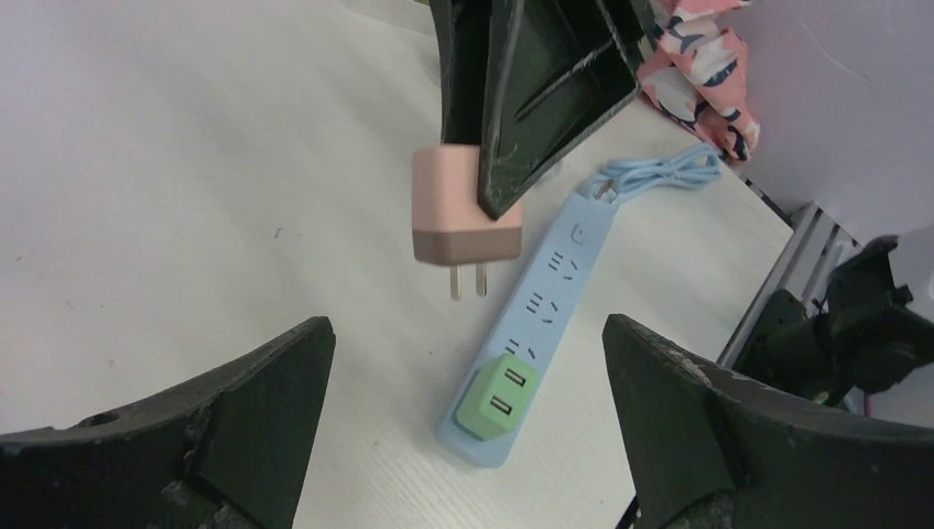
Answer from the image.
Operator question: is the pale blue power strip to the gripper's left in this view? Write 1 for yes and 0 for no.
0
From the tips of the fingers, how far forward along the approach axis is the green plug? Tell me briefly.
Roughly 2.8 cm ahead of the tips.
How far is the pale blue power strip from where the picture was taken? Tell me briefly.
Roughly 33.2 cm.
